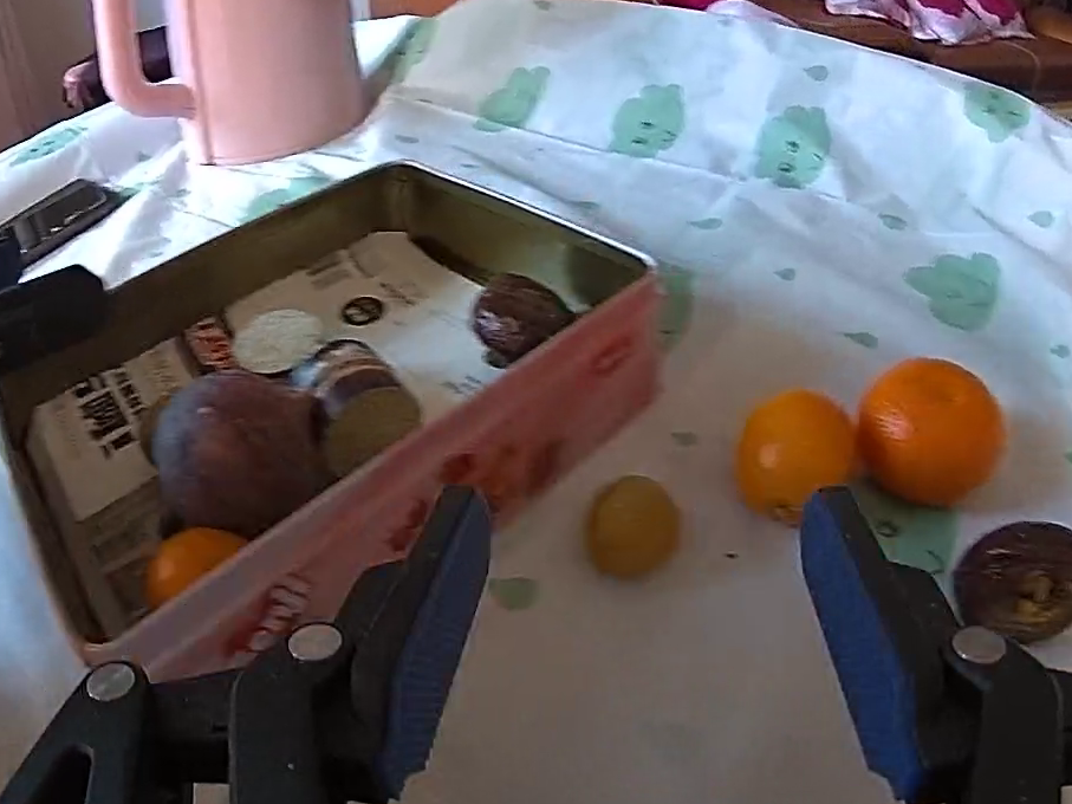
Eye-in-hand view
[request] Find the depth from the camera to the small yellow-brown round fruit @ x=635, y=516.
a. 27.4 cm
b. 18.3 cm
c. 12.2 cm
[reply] b.
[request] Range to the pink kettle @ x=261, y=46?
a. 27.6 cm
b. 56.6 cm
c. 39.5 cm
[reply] c.
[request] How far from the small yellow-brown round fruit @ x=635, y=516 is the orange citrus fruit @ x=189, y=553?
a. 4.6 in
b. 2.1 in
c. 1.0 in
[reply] a.
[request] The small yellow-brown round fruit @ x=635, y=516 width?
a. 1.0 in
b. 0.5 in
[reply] a.
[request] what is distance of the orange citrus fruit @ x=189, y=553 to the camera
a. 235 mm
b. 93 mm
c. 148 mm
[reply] c.
